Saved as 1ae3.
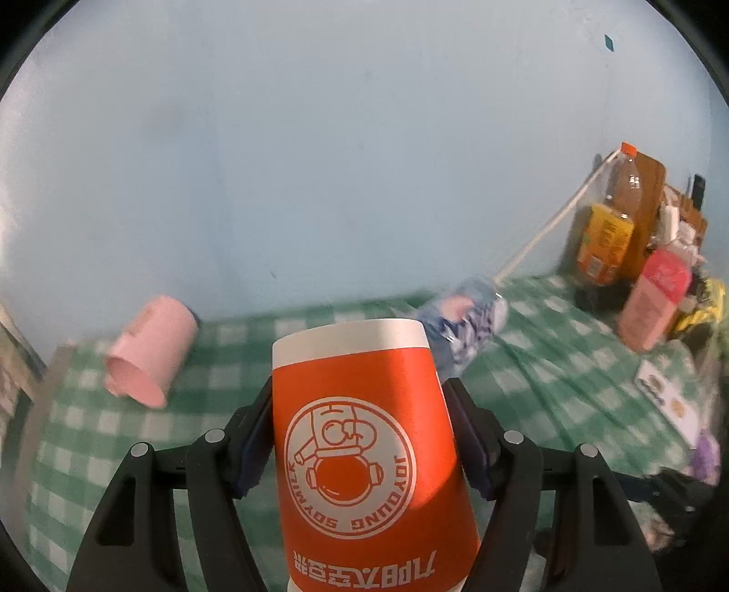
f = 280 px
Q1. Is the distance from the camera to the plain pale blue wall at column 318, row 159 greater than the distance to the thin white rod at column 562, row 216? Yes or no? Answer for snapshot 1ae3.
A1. no

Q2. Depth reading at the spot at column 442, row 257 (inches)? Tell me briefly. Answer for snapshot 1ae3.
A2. Depth: 13.6 inches.

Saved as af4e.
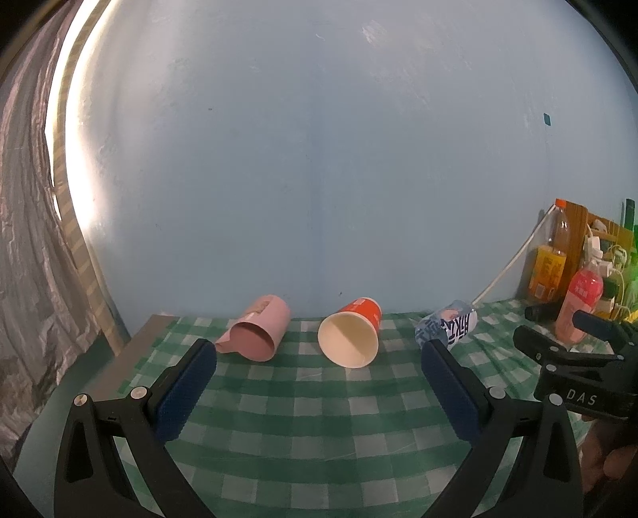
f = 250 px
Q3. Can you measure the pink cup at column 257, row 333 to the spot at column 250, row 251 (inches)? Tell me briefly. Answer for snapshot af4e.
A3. approx 5.8 inches

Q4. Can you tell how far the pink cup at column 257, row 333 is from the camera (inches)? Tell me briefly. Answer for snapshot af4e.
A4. 13.8 inches from the camera.

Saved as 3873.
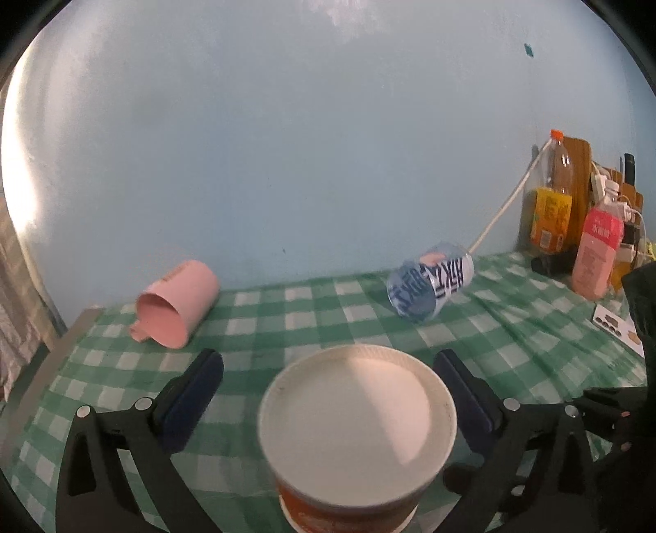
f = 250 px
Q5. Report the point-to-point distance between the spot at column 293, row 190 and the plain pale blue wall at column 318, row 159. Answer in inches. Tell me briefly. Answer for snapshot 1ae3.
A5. Roughly 1.6 inches in a straight line.

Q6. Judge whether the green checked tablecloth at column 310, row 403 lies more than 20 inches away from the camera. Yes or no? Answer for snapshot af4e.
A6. no

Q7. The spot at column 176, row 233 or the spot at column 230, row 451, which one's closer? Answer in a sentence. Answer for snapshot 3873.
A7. The spot at column 230, row 451 is closest.

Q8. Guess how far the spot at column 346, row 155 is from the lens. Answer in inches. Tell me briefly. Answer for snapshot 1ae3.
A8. 9.6 inches, roughly.

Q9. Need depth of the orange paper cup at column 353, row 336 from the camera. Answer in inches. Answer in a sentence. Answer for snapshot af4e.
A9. I'd say 13.8 inches.

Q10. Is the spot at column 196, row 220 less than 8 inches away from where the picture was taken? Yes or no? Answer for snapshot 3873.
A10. no

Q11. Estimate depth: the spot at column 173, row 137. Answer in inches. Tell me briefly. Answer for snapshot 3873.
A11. Depth: 9.8 inches.

